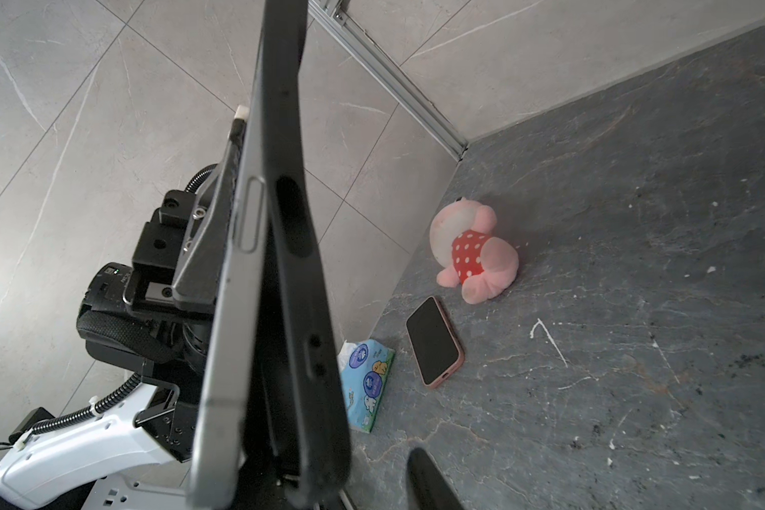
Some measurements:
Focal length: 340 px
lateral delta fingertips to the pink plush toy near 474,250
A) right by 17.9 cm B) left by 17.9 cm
A)
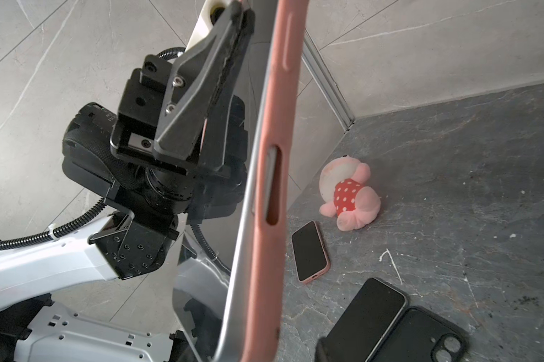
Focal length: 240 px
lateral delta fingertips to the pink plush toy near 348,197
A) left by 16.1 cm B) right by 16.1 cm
B)
